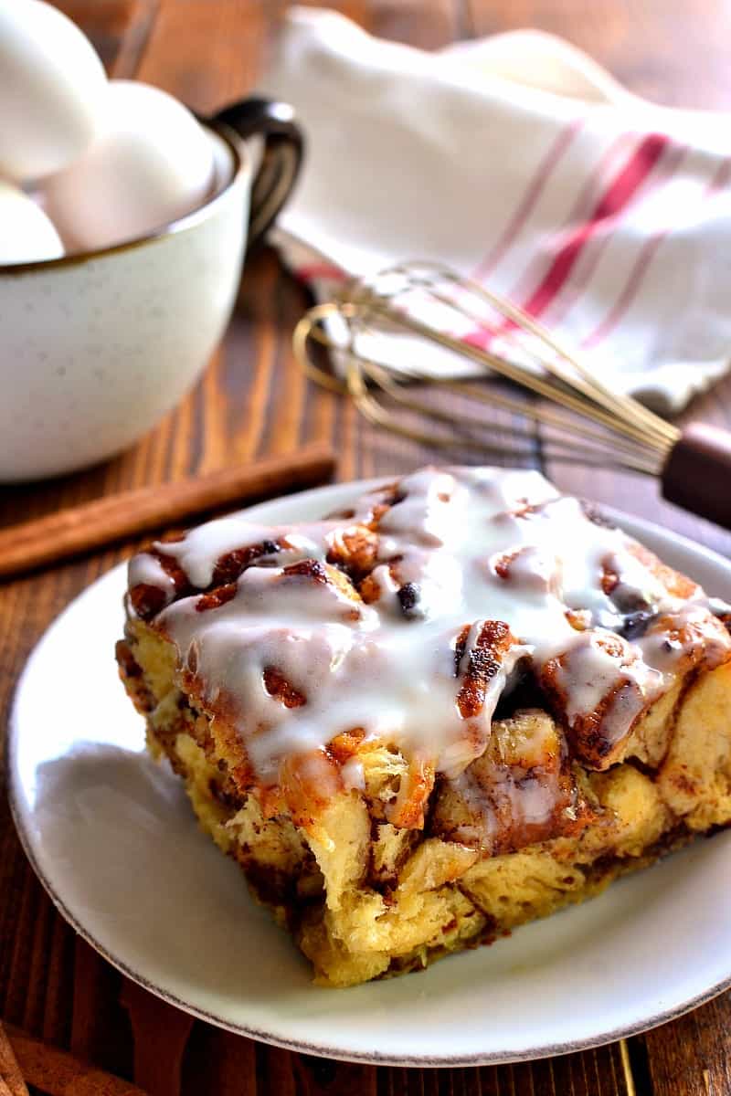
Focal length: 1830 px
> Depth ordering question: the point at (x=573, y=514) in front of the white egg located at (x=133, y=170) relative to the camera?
yep
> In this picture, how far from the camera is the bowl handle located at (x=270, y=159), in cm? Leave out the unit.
56.2
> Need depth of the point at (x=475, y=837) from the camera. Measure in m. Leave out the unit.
0.371
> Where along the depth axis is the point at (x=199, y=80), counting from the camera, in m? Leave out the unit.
0.711
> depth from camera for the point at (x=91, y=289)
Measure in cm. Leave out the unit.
46.5
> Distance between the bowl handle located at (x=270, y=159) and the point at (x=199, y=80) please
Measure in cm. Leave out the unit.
16.5
